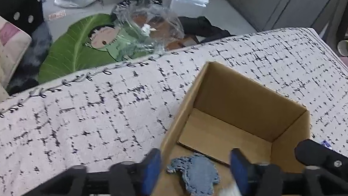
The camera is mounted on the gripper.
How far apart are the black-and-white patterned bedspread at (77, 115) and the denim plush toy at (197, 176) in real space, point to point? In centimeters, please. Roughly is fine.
17 centimeters
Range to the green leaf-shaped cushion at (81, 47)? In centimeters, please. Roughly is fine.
92 centimeters
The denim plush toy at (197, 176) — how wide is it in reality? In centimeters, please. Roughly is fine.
6 centimeters
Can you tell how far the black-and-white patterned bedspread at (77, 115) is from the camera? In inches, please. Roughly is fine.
11 inches
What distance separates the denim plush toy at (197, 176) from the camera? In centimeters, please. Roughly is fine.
25 centimeters
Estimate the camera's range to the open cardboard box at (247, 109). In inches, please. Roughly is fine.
12 inches
